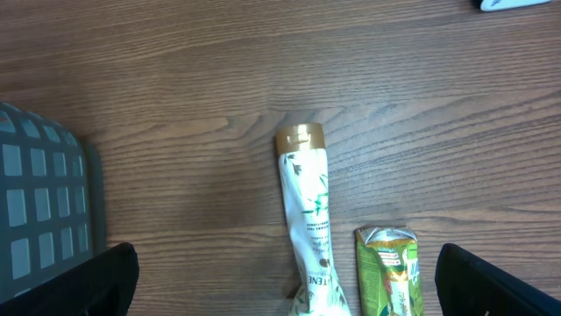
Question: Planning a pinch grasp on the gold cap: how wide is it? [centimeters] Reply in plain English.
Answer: The gold cap is approximately 2.4 centimeters in width.

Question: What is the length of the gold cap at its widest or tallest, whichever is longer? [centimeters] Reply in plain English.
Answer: The span of the gold cap along its longest direction is 4.5 centimeters.

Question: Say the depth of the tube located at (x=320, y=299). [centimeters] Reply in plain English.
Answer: The distance from the camera to the tube located at (x=320, y=299) is 24.8 centimeters.

